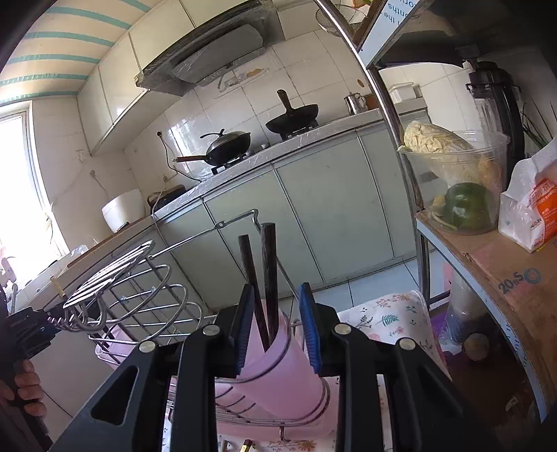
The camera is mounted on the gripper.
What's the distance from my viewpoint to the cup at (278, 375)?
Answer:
11 cm
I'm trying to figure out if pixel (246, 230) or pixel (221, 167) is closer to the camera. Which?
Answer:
pixel (246, 230)
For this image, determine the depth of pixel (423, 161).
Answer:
32 cm
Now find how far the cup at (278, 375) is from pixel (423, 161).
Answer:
41 cm
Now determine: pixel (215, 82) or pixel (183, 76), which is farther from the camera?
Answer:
pixel (215, 82)
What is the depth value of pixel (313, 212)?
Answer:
95 cm
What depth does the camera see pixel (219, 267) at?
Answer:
115 cm
